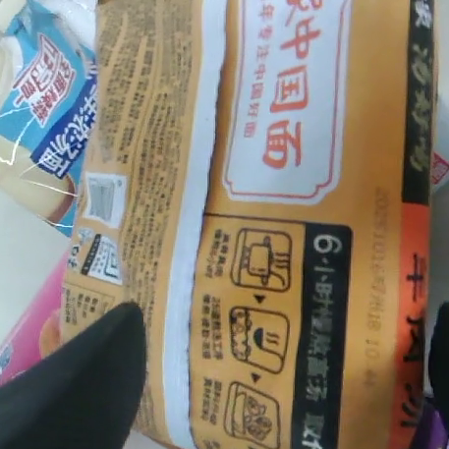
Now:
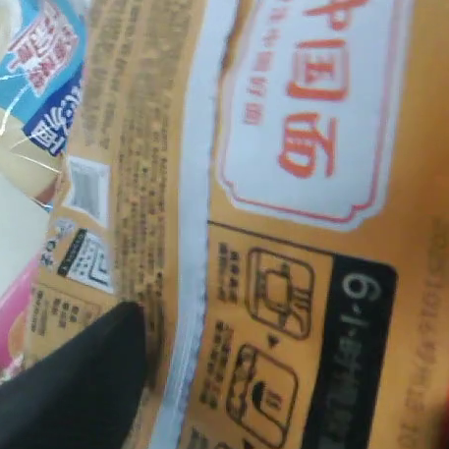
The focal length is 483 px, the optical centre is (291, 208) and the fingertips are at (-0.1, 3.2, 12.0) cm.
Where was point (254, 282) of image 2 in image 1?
[240, 256]
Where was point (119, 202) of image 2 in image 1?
[135, 205]
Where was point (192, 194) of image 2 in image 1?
[193, 192]
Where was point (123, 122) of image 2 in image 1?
[143, 142]
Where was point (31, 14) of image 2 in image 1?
[31, 53]
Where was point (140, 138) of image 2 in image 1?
[159, 154]
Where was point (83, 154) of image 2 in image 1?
[100, 170]
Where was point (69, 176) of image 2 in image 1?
[87, 190]
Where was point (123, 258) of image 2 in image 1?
[130, 252]
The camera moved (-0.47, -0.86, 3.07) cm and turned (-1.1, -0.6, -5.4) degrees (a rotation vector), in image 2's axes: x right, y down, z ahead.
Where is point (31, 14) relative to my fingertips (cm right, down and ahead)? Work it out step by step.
Same point in image 1: (31, 53)
Lens distortion: small
Without the rotation = (31, 53) rotated by (1.1, 0.6, 5.4) degrees = (52, 20)
Disparity in x = 52 - 31 = 21 px
Pixels from centre = 52 - 291 = -239 px
Depth = (focal length * move right - pixels from centre * move ahead) / disparity = (483 * (-0.47) - (-239) * 3.07) / 21 = (-227.01 - (-733.73)) / 21 = 506.72 / 21 = 24.1 cm
Right of the camera ~ -12.8 cm
Down from the camera ~ -9.6 cm
Offset = (right, down, depth) - fingertips = (-12.8, -9.6, 24.1) - (-0.1, 3.2, 12.0) = (-12.7, -12.8, 12.1) cm
Between the fingers? no
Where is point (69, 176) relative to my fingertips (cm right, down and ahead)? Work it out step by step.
Same point in image 1: (87, 190)
Lens distortion: small
Without the rotation = (87, 190) rotated by (1.1, 0.6, 5.4) degrees = (96, 162)
Disparity in x = 96 - 69 = 27 px
Pixels from centre = 96 - 291 = -195 px
Depth = (focal length * move right - pixels from centre * move ahead) / disparity = (483 * (-0.47) - (-195) * 3.07) / 27 = (-227.01 - (-598.65)) / 27 = 371.64 / 27 = 13.8 cm
Right of the camera = (x - centre x) * depth / focal length = (69 - 291) * 13.8 / 483 = -6.3 cm
Down from the camera = (y - centre y) * depth / focal length = (176 - 208) * 13.8 / 483 = -0.9 cm
Offset = (right, down, depth) - fingertips = (-6.3, -0.9, 13.8) - (-0.1, 3.2, 12.0) = (-6.2, -4.1, 1.8) cm
Between the fingers? no
